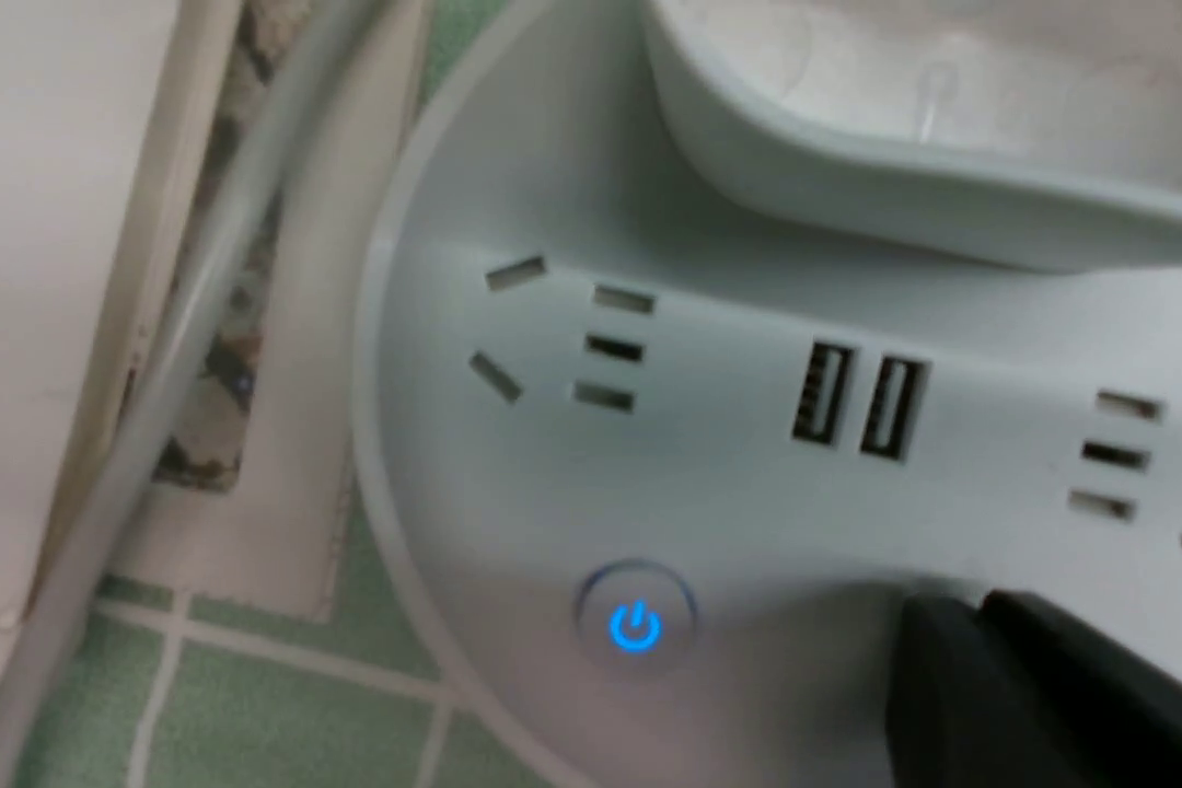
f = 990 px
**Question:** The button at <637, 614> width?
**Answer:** 0.6 inches.

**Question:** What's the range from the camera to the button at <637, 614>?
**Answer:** 5.0 inches.

